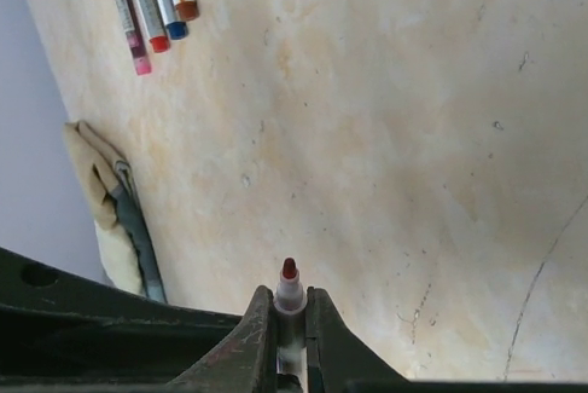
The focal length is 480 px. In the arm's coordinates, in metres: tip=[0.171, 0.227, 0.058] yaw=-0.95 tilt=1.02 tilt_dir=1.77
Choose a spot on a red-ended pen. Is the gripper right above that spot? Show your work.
Red-ended pen: at (131, 28)
Where the gripper would land: (411, 256)
Gap right in the picture: about -0.260 m
Gap up in the picture: about 0.054 m
Picture right, in the arm's axes = (cos(yaw), sin(yaw)) = (cos(-0.95), sin(-0.95)) = (0.582, -0.813)
Picture up, in the arm's axes = (-sin(yaw), cos(yaw)) = (0.813, 0.582)
Move = gap right * picture right + gap up * picture up = -0.260 * (0.582, -0.813) + 0.054 * (0.813, 0.582) = (-0.107, 0.243) m
Goal = tip + move = (0.171, 0.227) + (-0.107, 0.243) = (0.064, 0.470) m
Distance to move = sqrt((-0.107)^2 + 0.243^2) = 0.266 m
Lined up (within 0.02 m)? 0.266 >= 0.02, so no
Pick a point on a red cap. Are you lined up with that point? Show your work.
Red cap: at (159, 45)
Where the gripper would land: (411, 256)
Gap right in the picture: about -0.208 m
Gap up in the picture: about 0.049 m
Picture right, in the arm's axes = (cos(yaw), sin(yaw)) = (cos(-0.95), sin(-0.95)) = (0.582, -0.813)
Picture up, in the arm's axes = (-sin(yaw), cos(yaw)) = (0.813, 0.582)
Move = gap right * picture right + gap up * picture up = -0.208 * (0.582, -0.813) + 0.049 * (0.813, 0.582) = (-0.081, 0.198) m
Goal = tip + move = (0.171, 0.227) + (-0.081, 0.198) = (0.090, 0.425) m
Distance to move = sqrt((-0.081)^2 + 0.198^2) = 0.214 m
Lined up (within 0.02 m)? 0.214 >= 0.02, so no
